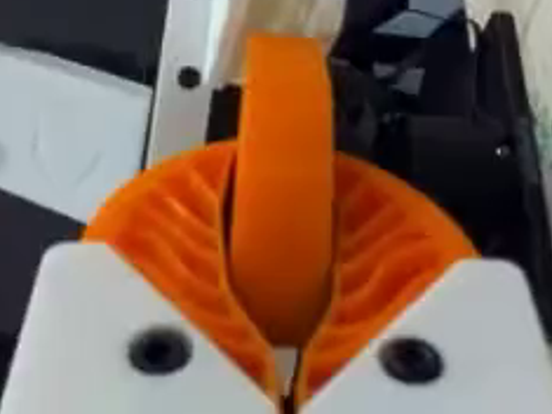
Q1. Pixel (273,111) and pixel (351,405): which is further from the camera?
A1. Pixel (273,111)

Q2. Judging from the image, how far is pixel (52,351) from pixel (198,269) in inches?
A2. 1.0 in

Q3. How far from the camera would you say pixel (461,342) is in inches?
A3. 4.6 in

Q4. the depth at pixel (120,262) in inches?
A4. 5.0 in

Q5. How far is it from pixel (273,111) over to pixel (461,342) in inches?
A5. 1.9 in

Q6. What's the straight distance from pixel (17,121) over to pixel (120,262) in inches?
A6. 8.8 in

